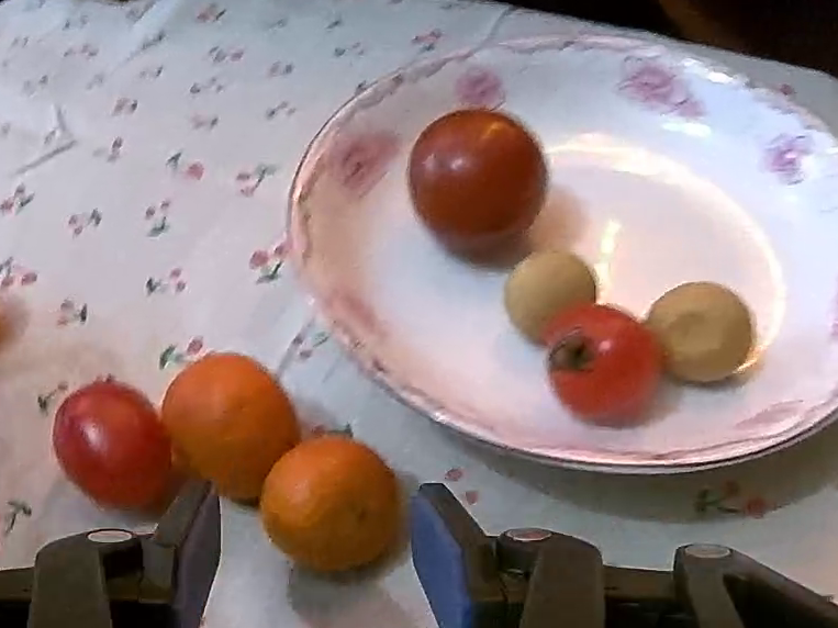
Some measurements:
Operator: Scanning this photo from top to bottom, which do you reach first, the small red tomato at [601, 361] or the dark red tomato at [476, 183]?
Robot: the dark red tomato
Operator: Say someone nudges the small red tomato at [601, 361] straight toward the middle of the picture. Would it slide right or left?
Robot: left
